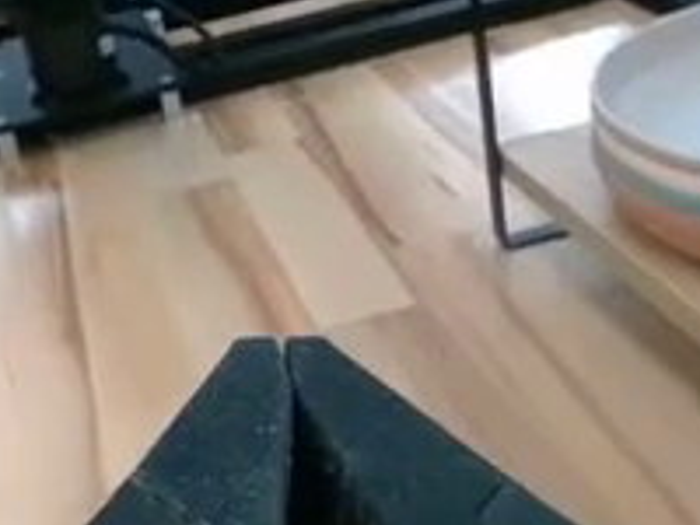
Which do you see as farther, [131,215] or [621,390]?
[131,215]

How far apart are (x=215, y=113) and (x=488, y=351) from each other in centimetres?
32.9

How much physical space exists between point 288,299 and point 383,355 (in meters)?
0.062

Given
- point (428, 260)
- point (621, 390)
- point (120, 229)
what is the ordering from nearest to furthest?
1. point (621, 390)
2. point (428, 260)
3. point (120, 229)

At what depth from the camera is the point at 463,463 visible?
0.080 m

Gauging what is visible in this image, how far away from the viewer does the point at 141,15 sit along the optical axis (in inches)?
30.76

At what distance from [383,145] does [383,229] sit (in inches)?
4.05

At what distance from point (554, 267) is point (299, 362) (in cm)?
39.0

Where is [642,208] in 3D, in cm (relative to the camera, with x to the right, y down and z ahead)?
(9.2, -1.8, 38.2)

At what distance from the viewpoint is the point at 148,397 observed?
434 mm

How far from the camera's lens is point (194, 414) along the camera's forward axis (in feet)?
0.279

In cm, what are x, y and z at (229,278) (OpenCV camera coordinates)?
(-5.6, 0.7, 51.3)

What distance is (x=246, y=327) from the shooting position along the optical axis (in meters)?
0.473

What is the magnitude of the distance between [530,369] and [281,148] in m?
0.264

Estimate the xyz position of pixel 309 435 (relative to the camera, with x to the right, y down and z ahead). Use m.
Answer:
(-0.003, 0.013, 0.087)

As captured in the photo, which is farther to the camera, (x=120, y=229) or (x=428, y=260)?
(x=120, y=229)

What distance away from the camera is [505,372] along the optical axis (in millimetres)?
420

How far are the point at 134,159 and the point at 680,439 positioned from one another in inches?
15.00

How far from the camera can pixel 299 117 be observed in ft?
2.224

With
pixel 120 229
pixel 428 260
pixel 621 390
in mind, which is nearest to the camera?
pixel 621 390

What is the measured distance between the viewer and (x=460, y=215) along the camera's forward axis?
535mm

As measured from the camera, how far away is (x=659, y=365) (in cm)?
41.4
